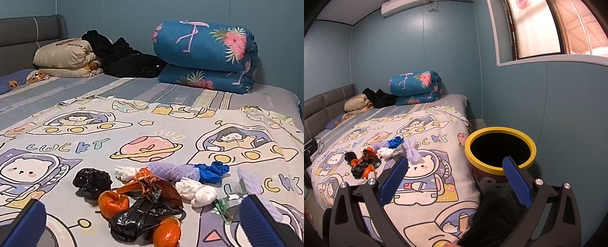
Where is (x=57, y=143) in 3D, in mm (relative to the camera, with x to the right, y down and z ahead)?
(-296, 62, 716)

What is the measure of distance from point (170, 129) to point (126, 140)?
0.558 feet

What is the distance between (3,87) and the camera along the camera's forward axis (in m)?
1.594

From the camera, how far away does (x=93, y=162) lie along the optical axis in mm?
613

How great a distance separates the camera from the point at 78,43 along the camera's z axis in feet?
6.286

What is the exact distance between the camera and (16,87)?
1.690m

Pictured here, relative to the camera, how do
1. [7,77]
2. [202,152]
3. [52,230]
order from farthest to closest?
1. [7,77]
2. [202,152]
3. [52,230]

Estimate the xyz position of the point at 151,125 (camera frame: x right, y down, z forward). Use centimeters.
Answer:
(-0.1, 0.7, 84.3)

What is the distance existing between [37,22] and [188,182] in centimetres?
233.5

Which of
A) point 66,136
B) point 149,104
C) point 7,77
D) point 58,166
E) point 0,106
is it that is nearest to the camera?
point 58,166

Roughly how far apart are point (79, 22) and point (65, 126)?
186.1 centimetres

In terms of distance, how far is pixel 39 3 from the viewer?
215.6cm

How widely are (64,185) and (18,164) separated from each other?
0.617ft

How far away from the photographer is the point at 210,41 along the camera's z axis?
1.337 m

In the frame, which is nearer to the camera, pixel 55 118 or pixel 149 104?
pixel 55 118

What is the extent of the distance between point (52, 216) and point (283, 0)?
75.47 inches

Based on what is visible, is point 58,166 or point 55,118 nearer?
point 58,166

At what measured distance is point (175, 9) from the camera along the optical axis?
1.840 m

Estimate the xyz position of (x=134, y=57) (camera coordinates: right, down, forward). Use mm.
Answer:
(-135, -545, 1917)

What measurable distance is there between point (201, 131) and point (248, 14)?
1.311 meters

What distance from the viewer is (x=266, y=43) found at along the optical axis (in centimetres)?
161.5

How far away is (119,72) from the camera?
1916 millimetres

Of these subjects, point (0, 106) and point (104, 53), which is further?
point (104, 53)
